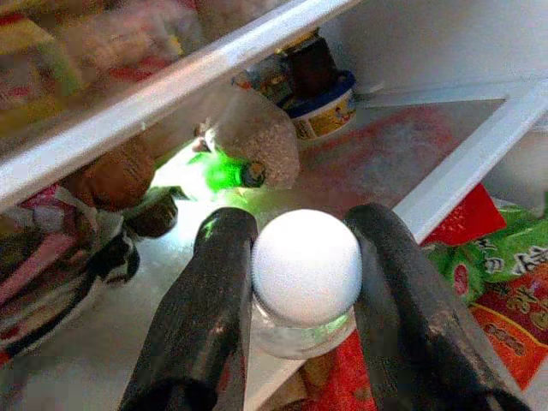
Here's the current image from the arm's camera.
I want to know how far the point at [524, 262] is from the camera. 11.5in
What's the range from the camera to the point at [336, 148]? 15.4in
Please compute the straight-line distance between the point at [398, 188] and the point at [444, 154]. 2.0in
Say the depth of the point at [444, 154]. 11.3in
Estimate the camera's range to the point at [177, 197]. 15.4in
